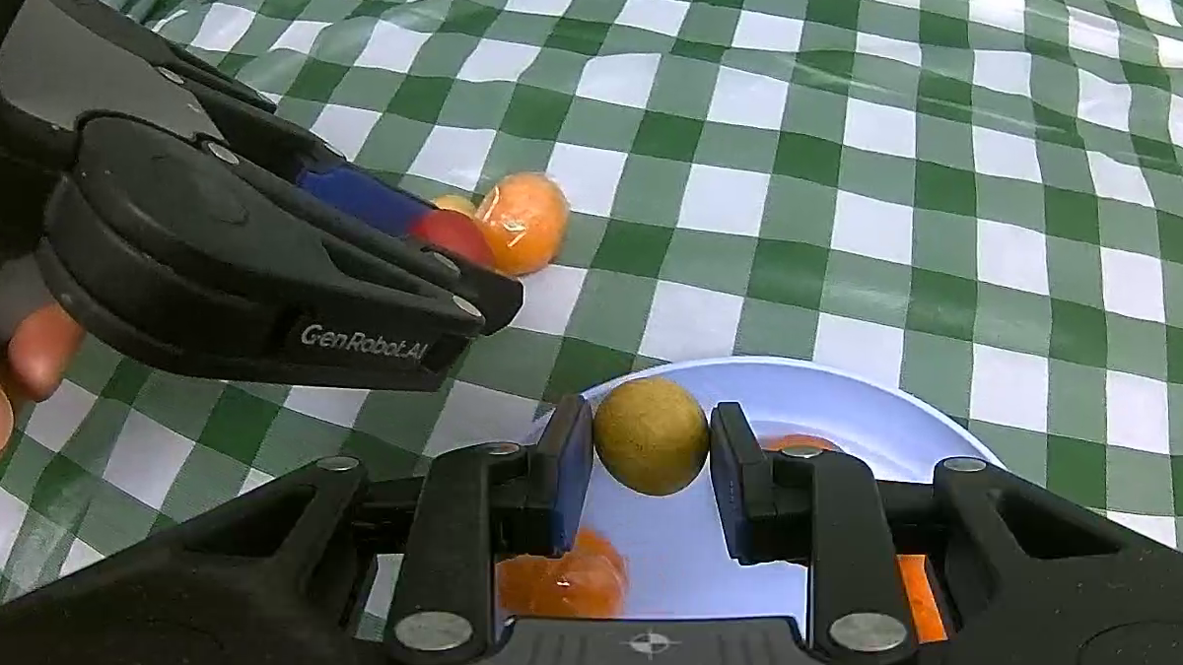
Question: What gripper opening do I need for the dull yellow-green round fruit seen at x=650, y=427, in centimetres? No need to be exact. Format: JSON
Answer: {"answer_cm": 2}

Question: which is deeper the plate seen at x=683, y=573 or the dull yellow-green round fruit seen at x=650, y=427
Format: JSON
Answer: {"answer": "plate"}

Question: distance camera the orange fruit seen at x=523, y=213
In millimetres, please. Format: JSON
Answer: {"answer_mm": 271}

